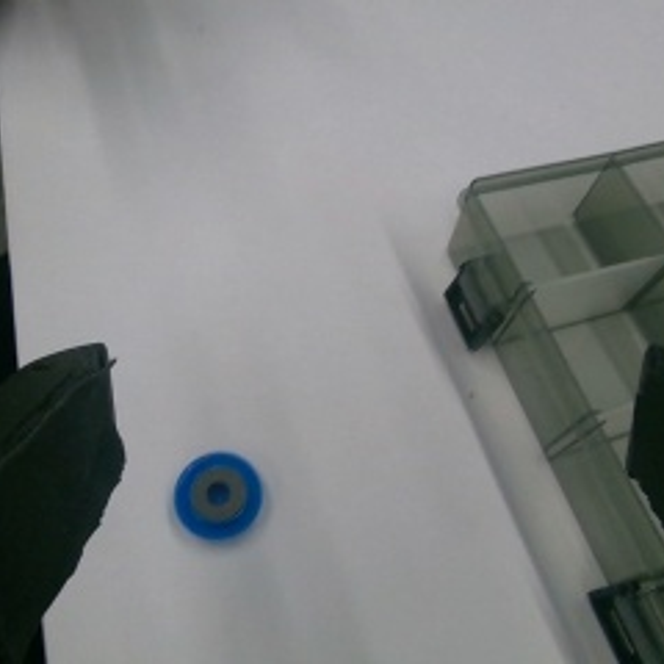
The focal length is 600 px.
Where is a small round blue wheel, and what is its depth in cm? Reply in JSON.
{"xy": [217, 485], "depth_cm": 20.1}
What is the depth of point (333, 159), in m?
0.281
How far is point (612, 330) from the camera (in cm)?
24.6
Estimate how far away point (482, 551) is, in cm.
20.2
